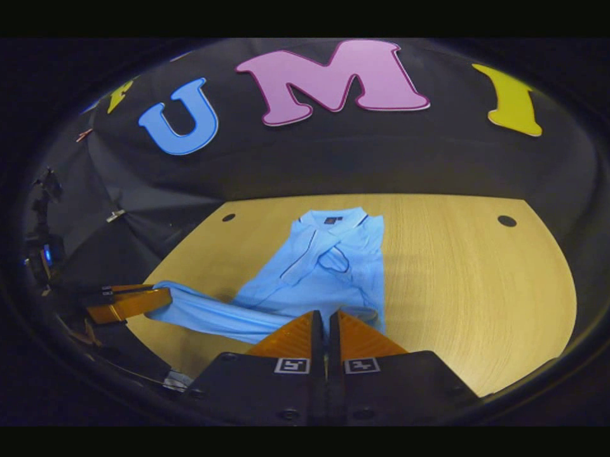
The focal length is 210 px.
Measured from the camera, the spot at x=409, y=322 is 28 cm away.
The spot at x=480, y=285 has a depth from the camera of 27 cm.
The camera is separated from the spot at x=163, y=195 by 81 cm.
